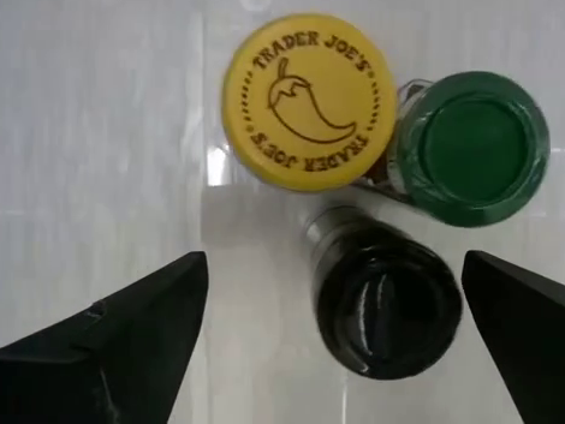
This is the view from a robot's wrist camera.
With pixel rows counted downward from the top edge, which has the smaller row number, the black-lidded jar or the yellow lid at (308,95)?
The yellow lid

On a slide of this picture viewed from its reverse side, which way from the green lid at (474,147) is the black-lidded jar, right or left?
Right

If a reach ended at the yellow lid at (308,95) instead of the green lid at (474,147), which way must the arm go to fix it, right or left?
Right

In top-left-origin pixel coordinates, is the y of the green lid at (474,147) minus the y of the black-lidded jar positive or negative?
Negative

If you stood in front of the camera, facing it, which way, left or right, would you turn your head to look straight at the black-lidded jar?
Left

